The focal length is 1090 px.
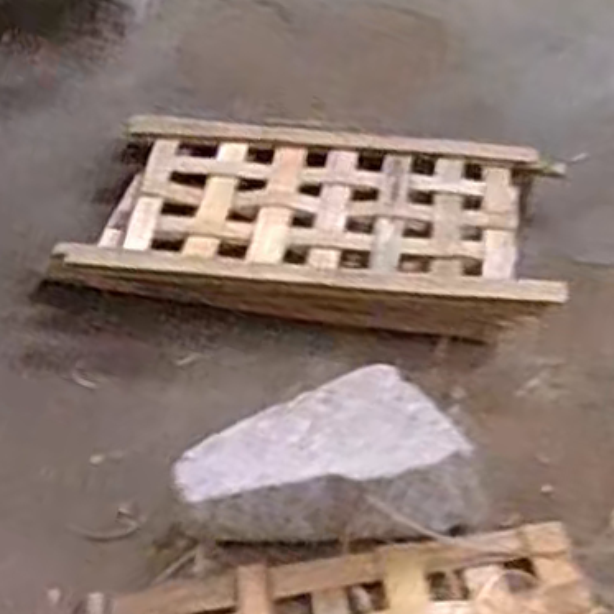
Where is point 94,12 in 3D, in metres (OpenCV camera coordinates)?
(-0.240, -0.334, 1.246)

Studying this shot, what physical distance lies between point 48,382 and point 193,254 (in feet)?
0.551

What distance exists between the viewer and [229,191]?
40.08 inches

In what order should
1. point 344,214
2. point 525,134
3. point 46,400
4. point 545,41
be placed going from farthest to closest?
point 545,41 → point 525,134 → point 344,214 → point 46,400

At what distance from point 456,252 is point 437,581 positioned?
312 mm

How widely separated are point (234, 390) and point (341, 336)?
0.103 meters

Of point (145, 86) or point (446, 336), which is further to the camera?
point (145, 86)

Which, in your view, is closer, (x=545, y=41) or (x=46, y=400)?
(x=46, y=400)

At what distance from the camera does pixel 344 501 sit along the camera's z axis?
0.781 metres

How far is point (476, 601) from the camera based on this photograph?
747 mm

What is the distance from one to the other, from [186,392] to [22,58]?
52.5 cm

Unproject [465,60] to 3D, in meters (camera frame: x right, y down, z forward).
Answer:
(0.185, -0.289, 1.275)

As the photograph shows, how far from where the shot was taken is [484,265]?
944 mm

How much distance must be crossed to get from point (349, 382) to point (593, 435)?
0.671 ft

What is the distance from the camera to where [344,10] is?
4.406ft

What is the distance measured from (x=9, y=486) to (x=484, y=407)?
38.3 cm

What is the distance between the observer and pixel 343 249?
0.963m

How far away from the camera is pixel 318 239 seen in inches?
38.27

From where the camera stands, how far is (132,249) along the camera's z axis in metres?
0.971

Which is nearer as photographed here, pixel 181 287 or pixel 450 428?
pixel 450 428

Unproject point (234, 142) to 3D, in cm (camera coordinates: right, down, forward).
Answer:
(-7.1, -16.3, 108.3)

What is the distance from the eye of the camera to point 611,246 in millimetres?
1046

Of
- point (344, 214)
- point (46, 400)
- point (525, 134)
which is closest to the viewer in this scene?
point (46, 400)
